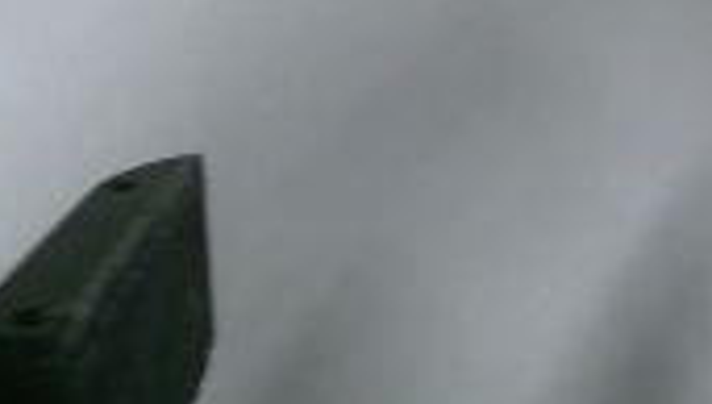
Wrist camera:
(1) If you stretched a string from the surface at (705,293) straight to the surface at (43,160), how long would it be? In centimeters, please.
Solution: ~9.6 cm
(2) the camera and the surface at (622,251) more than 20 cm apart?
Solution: no
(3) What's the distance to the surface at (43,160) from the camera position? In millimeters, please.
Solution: ~132 mm
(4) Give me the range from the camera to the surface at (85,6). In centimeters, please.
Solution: ~14.0 cm
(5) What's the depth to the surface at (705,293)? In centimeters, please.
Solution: ~12.4 cm
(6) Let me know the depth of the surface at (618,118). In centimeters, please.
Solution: ~13.3 cm
